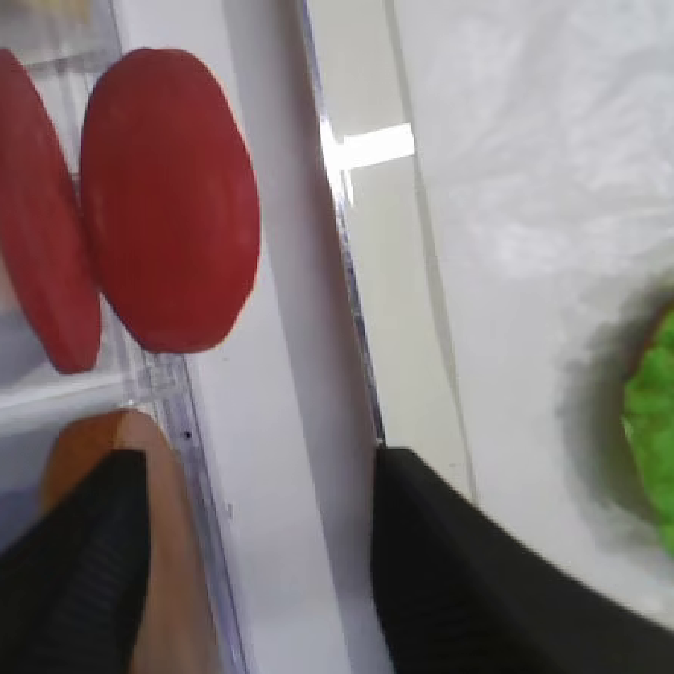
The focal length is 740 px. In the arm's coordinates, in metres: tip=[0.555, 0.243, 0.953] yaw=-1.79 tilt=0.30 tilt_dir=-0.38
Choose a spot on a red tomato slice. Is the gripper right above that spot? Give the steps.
Red tomato slice: pixel (29, 190)
Where the gripper would land: (235, 381)
Error right in the picture ~ -0.049 m
Error up in the picture ~ 0.056 m
Picture right, in the arm's axes = (cos(yaw), sin(yaw)) = (cos(-1.79), sin(-1.79)) = (-0.217, -0.976)
Picture up, in the arm's axes = (-sin(yaw), cos(yaw)) = (0.976, -0.217)
Move = error right * picture right + error up * picture up = -0.049 * (-0.217, -0.976) + 0.056 * (0.976, -0.217) = (0.065, 0.036) m
New position = tip + move = (0.555, 0.243) + (0.065, 0.036) = (0.620, 0.279) m
Distance to move = sqrt(0.065**2 + 0.036**2) = 0.074 m
Lined up (within 0.02 m)? 0.074 >= 0.02, so no
